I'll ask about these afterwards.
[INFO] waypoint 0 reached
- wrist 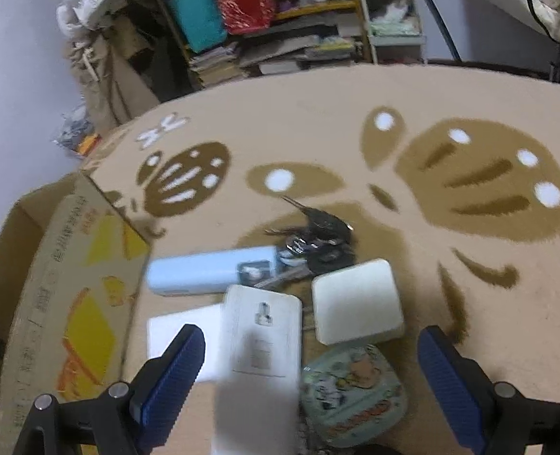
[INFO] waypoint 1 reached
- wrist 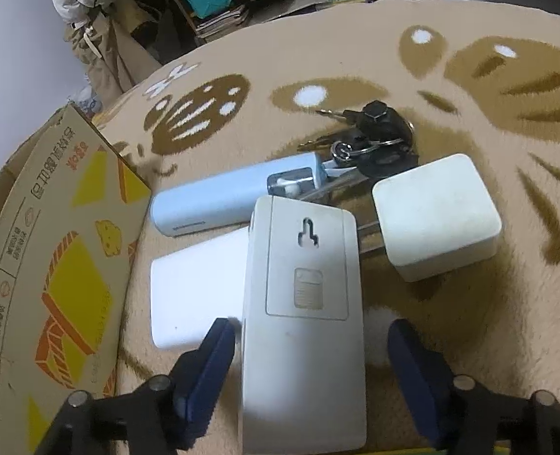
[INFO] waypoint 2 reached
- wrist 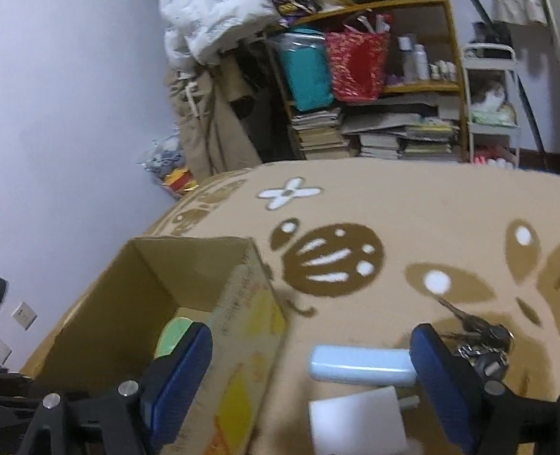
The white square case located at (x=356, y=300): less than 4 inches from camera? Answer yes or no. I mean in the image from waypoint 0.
no
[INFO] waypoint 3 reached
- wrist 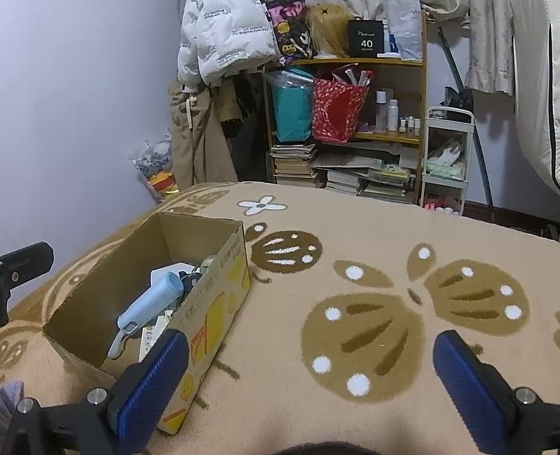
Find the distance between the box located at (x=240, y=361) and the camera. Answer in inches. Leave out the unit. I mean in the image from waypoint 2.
7.6
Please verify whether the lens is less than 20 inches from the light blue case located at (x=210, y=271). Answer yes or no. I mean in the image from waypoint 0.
yes
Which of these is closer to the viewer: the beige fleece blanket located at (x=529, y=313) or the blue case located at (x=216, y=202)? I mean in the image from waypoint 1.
beige fleece blanket
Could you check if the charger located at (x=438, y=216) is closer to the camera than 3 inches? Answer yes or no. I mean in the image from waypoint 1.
no
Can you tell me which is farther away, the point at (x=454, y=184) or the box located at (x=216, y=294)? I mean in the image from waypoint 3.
point at (x=454, y=184)
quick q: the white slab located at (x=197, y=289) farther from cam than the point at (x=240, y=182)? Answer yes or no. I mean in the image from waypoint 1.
no
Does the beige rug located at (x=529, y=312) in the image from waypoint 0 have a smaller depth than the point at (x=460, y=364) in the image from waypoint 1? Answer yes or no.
no
